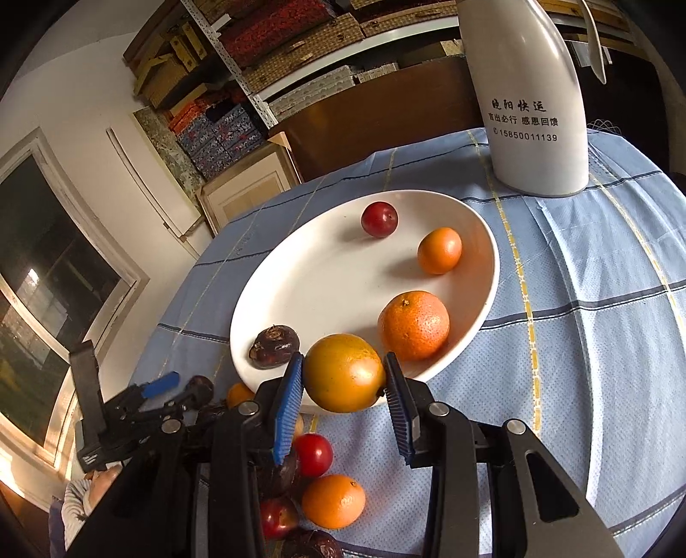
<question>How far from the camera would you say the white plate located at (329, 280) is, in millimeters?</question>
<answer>281 mm</answer>
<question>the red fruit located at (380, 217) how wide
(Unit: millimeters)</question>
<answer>38 mm</answer>
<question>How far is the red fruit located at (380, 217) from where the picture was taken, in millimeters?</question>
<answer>265 mm</answer>
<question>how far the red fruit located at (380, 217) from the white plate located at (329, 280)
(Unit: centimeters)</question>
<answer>8.4 cm</answer>
